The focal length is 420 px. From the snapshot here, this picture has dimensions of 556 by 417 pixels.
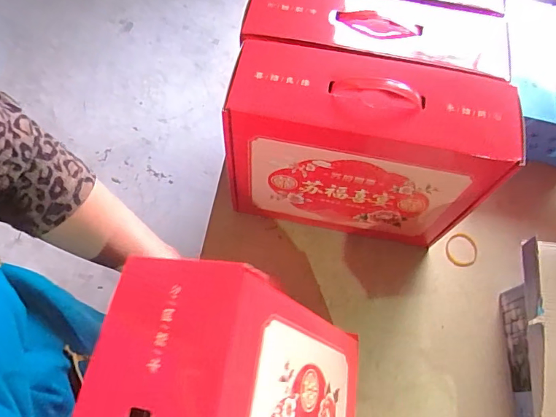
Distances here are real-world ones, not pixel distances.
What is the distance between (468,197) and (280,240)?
1.005 ft

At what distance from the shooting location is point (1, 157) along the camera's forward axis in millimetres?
313

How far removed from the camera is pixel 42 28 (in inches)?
71.73

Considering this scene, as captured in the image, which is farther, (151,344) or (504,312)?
(504,312)

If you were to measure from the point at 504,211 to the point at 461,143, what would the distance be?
33.0 centimetres

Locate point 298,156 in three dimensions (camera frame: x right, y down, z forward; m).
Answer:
(0.026, -0.065, 0.526)

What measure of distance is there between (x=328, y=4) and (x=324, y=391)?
19.52 inches

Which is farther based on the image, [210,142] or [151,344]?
[210,142]

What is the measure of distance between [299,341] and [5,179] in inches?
10.93

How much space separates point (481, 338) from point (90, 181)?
600mm

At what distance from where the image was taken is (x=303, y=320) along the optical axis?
394mm

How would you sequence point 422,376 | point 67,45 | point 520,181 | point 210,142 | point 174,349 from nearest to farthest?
point 174,349
point 422,376
point 520,181
point 210,142
point 67,45

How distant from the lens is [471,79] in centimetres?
50.0

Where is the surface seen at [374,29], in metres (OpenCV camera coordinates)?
(0.126, -0.233, 0.546)

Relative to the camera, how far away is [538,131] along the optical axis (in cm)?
72.6

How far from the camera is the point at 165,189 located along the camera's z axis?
1.593 meters

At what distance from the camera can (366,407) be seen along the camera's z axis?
60.4cm

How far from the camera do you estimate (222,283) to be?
324 mm

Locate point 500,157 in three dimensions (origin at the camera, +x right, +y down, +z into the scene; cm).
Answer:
(24.5, -5.6, 46.2)

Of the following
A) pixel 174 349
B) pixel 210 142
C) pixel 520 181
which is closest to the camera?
pixel 174 349

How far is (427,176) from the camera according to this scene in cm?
51.2

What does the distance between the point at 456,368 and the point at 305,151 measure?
0.406m

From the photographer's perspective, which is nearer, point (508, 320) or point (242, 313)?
point (242, 313)
